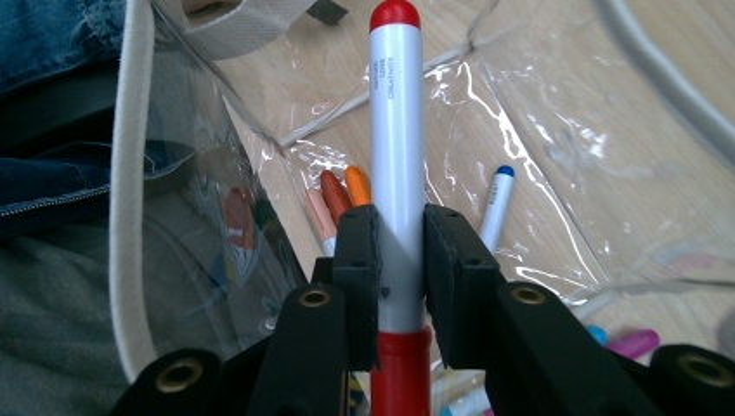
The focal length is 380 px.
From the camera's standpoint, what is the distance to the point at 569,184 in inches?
12.11

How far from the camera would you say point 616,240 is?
29.6 cm

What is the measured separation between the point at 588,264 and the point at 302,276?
0.231m

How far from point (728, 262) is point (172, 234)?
461 mm

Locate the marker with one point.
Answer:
(396, 156)

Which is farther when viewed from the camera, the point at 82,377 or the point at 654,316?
the point at 654,316

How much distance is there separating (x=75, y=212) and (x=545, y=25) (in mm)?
436

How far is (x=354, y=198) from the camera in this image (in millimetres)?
310

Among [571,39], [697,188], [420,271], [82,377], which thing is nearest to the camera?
[420,271]

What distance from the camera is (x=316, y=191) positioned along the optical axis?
0.316m

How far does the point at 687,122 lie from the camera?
0.307 metres

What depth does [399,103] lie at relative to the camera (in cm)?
9.7

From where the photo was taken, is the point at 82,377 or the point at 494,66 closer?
the point at 82,377

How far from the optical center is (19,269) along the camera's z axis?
26.7cm

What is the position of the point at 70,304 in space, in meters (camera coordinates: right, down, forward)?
(-0.209, 0.068, 0.264)

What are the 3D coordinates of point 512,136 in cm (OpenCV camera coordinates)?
(12.4, -6.1, 32.0)

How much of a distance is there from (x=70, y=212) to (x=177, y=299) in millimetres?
111

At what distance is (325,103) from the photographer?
0.343 meters
